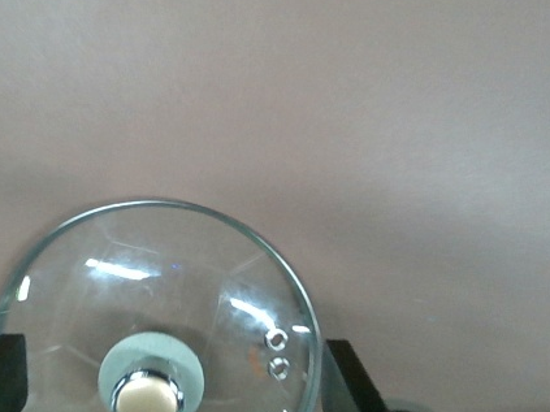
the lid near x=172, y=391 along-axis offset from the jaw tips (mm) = 137
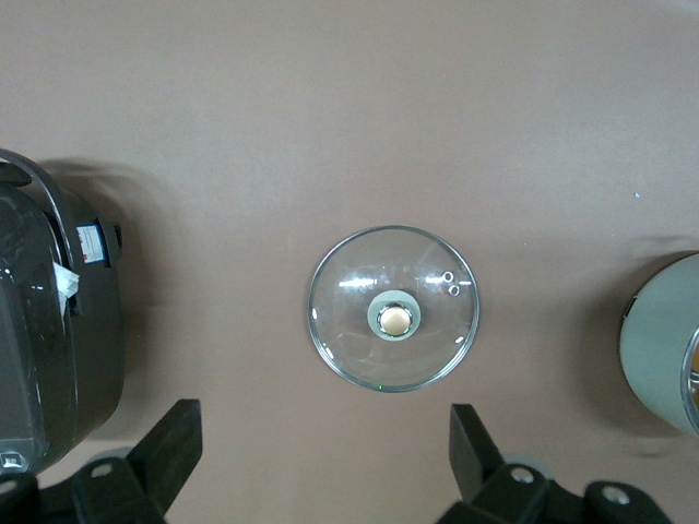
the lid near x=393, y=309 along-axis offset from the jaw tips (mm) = 376
